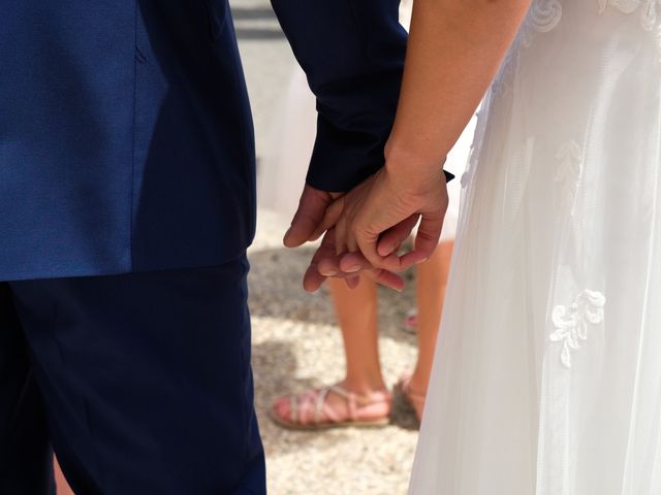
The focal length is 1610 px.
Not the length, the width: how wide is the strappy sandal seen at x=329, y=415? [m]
0.071

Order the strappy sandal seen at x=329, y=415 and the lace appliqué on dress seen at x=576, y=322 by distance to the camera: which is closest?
lace appliqué on dress

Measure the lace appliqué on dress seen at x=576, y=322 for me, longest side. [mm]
81

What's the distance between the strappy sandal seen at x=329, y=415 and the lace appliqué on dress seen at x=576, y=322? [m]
1.128

